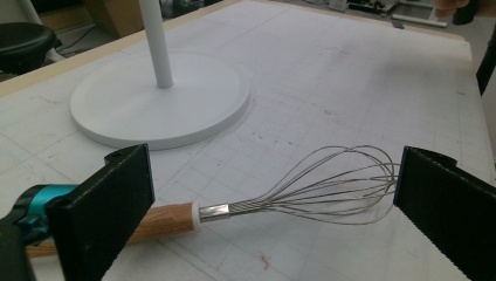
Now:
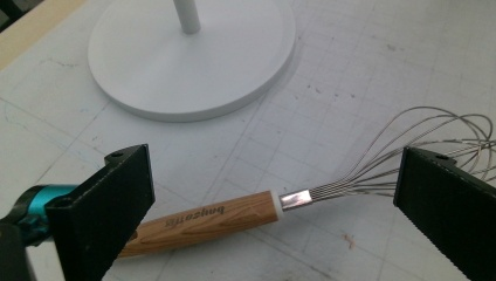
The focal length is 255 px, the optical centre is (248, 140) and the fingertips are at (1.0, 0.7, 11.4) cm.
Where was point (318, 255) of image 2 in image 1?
[232, 274]
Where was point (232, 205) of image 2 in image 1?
[153, 210]
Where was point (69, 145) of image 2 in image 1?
[24, 160]
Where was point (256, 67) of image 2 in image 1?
[210, 114]
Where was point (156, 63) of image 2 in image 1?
[128, 105]
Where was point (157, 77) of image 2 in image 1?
[125, 114]
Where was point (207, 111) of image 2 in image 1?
[159, 142]
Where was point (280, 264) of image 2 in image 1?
[191, 279]
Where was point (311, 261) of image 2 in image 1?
[223, 279]
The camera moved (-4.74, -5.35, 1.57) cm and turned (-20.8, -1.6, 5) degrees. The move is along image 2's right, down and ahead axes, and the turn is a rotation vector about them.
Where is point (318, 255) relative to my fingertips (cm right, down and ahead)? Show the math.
Same point in image 1: (232, 274)
Lens distortion: small
Without the rotation = (232, 274) rotated by (20.8, 1.6, -5) degrees = (247, 171)
Parallax in y = 171 − 255 = -84 px
Pixels from centre = 171 − 140 = 31 px
Depth = (focal length × move down − pixels from centre × move ahead) ÷ parallax = (255 × (-5.35) − 31 × 1.57) ÷ (-84) = (-1364.25 − 48.67) ÷ (-84) = -1412.92 ÷ (-84) = 16.8 cm
Right of the camera = (x − centre x) × depth ÷ focal length = (318 − 248) × 16.8 ÷ 255 = 4.6 cm
Down from the camera = (y − centre y) × depth ÷ focal length = (255 − 140) × 16.8 ÷ 255 = 7.6 cm
From the fingertips = (right, down, depth) − fingertips = (4.6, 7.6, 16.8) − (1.0, 0.7, 11.4) = (3.6, 6.9, 5.4) cm
Is that point where the fingertips would close? no
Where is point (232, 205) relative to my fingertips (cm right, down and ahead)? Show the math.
Same point in image 1: (153, 210)
Lens distortion: small
Without the rotation = (153, 210) rotated by (20.8, 1.6, -5) degrees = (167, 123)
Parallax in y = 123 − 205 = -82 px
Pixels from centre = 123 − 140 = -17 px
Depth = (focal length × move down − pixels from centre × move ahead) ÷ parallax = (255 × (-5.35) − (-17) × 1.57) ÷ (-82) = (-1364.25 − (-26.69)) ÷ (-82) = -1337.56 ÷ (-82) = 16.3 cm
Right of the camera = (x − centre x) × depth ÷ focal length = (232 − 248) × 16.3 ÷ 255 = -1.0 cm
Down from the camera = (y − centre y) × depth ÷ focal length = (205 − 140) × 16.3 ÷ 255 = 4.2 cm
From the fingertips = (right, down, depth) − fingertips = (-1.0, 4.2, 16.3) − (1.0, 0.7, 11.4) = (-2.0, 3.5, 4.9) cm
Is that point where the fingertips would close? no
